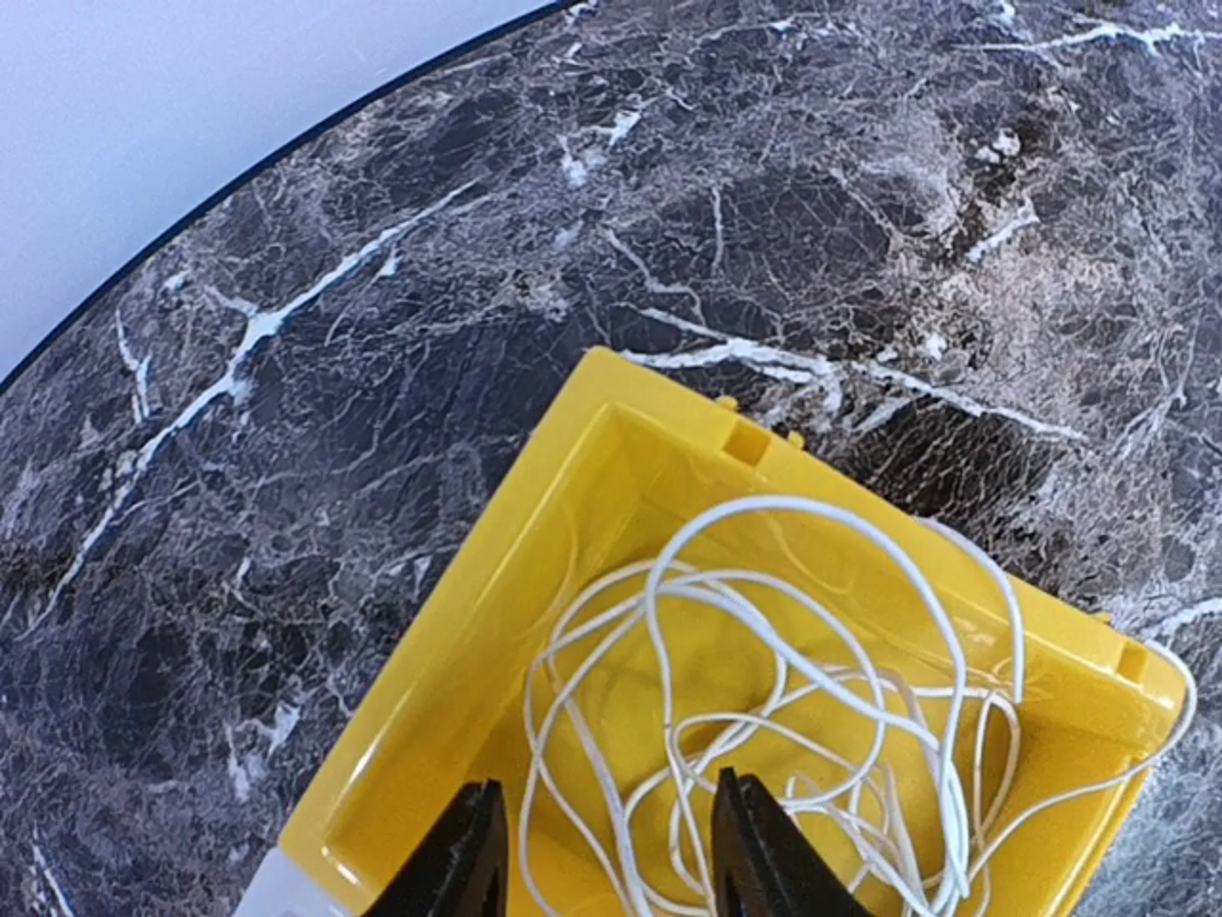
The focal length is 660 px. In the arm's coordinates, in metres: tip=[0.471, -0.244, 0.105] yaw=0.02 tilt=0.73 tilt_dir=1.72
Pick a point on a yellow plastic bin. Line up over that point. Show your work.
Yellow plastic bin: pixel (631, 453)
Where the gripper would land: (644, 743)
Error right in the picture: about 0.002 m
Error up in the picture: about 0.065 m
Picture right, in the arm's axes = (cos(yaw), sin(yaw)) = (cos(0.02), sin(0.02)) = (1.000, 0.020)
Picture up, in the arm's axes = (-sin(yaw), cos(yaw)) = (-0.020, 1.000)
Move = error right * picture right + error up * picture up = 0.002 * (1.000, 0.020) + 0.065 * (-0.020, 1.000) = (0.001, 0.065) m
Target = tip + move = (0.471, -0.244) + (0.001, 0.065) = (0.472, -0.179) m
Distance to move = sqrt(0.001^2 + 0.065^2) = 0.065 m
Lined up to begin with (within 0.02 m)? 0.065 >= 0.02, so no
